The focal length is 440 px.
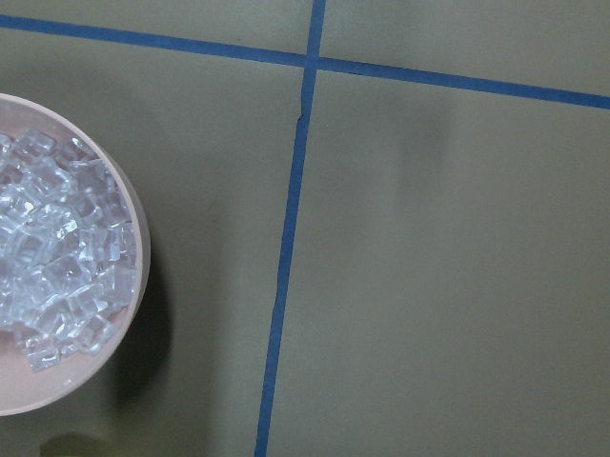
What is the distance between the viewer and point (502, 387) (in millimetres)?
379

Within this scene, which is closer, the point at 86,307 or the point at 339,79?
the point at 86,307

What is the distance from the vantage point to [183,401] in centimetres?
37.5

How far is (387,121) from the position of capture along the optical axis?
363mm

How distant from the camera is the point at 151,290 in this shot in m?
0.368

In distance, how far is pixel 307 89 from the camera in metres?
0.360

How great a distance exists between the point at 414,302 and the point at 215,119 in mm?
225

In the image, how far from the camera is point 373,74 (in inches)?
14.19

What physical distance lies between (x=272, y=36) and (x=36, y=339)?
0.291 metres

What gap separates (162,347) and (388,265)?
0.202 metres

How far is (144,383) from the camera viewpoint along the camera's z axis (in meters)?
0.373

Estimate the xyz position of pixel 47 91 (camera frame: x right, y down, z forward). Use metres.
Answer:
(-0.210, -0.110, 0.357)

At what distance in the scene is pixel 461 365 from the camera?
0.377 meters

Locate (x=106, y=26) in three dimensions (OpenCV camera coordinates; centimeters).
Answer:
(-16.1, -16.2, 35.5)

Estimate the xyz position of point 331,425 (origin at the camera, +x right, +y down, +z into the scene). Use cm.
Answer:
(2.1, 17.0, 37.8)

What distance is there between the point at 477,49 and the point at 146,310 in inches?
13.74

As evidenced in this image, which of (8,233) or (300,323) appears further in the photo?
(300,323)

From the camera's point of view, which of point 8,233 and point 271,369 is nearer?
point 8,233

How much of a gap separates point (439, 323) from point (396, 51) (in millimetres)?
229

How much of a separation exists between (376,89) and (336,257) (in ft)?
0.466

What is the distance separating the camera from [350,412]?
0.378 m
